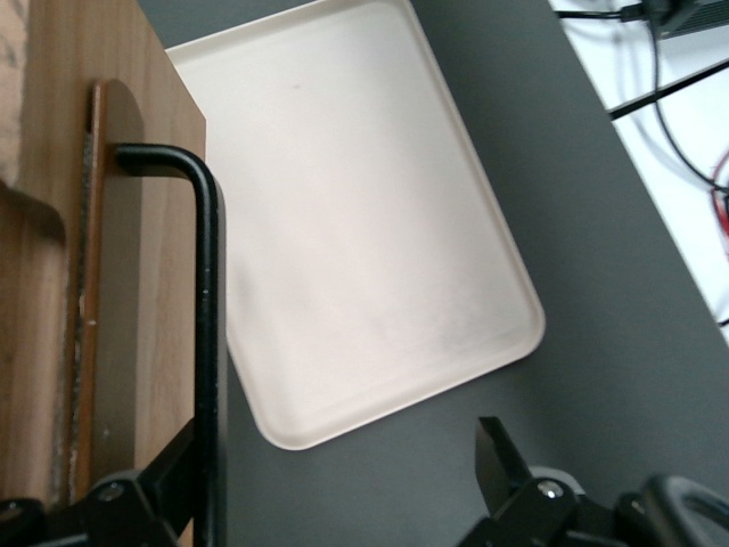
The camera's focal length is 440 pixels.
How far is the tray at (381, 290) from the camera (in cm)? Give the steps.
True size ~ 39.1 cm
Opposite edges: (257, 22), (414, 402)
Size in the image = sqrt((414 - 257)**2 + (402 - 22)**2) = 411 px
Distance from the camera = focal length * true size / size in the image = 440 * 39.1 / 411 = 41.9 cm
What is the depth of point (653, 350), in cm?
41.2
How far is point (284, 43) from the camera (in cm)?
42.4
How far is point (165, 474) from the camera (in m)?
0.107
